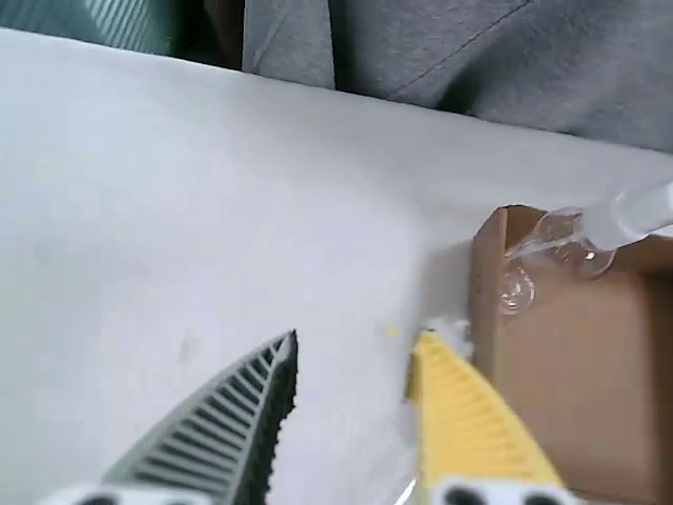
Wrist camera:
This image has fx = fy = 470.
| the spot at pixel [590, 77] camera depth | 13.6 inches. |
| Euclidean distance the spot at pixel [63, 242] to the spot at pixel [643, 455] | 16.6 inches. |
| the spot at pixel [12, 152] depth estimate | 14.5 inches. |
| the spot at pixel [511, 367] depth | 12.7 inches. |
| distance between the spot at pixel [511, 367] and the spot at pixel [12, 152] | 15.9 inches. |
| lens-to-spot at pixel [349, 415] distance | 12.2 inches. |
